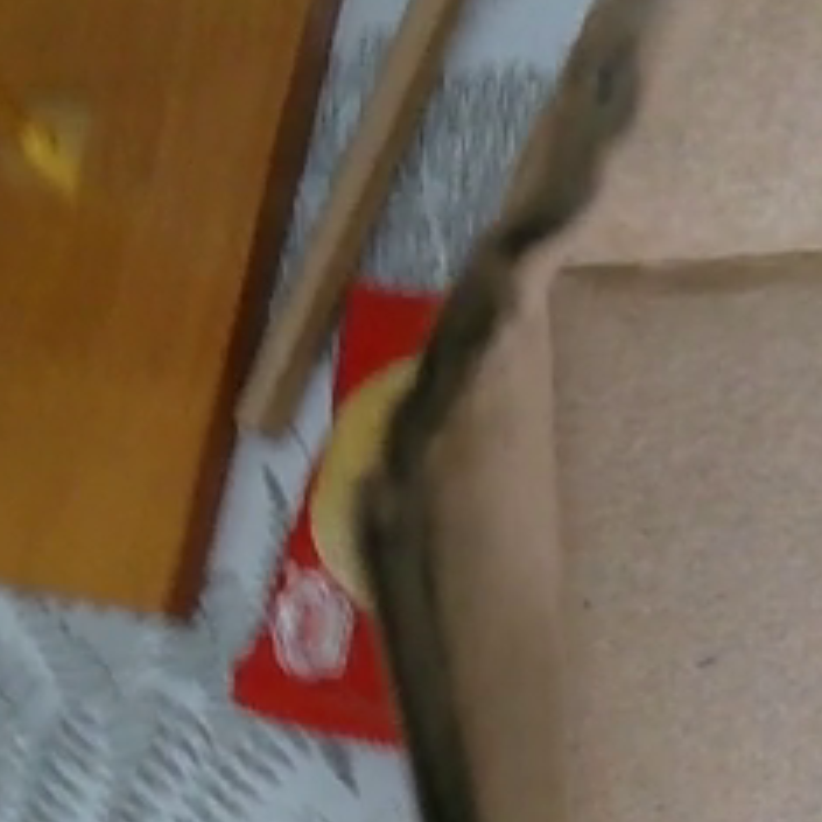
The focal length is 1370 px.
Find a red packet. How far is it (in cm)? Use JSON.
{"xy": [313, 673], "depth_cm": 29.8}
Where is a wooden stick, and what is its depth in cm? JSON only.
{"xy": [414, 54], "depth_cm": 31.5}
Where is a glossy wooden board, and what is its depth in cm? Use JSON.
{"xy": [5, 365], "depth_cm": 31.7}
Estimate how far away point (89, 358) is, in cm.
31.4
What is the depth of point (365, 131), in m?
0.314
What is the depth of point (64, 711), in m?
0.320
